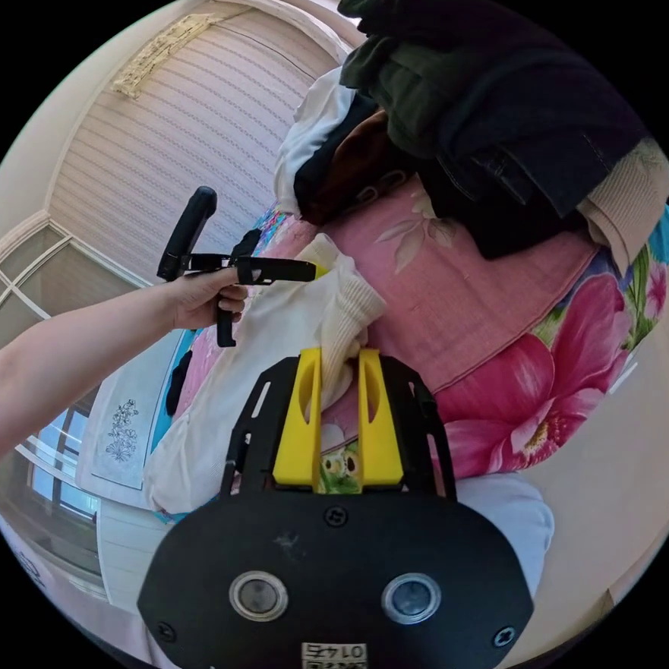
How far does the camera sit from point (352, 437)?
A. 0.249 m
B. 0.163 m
B
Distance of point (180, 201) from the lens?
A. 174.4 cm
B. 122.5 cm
B
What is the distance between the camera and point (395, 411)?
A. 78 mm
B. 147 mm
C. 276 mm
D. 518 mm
A
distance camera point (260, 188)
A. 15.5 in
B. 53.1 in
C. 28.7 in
B
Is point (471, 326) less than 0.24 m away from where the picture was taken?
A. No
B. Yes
B
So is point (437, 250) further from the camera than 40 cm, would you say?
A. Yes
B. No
B
